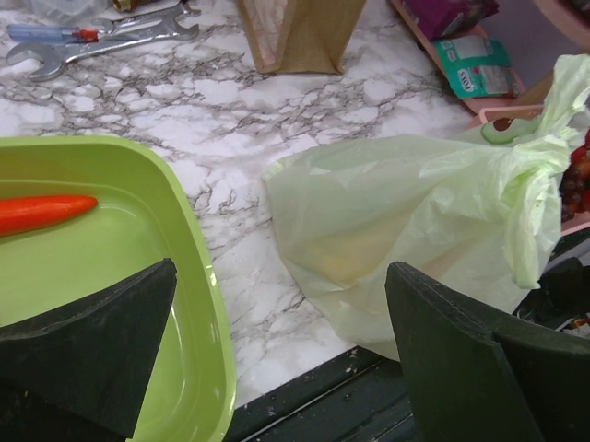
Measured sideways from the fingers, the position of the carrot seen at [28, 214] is 23.1 centimeters to the left.
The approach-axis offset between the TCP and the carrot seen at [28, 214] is 12.8 centimeters.
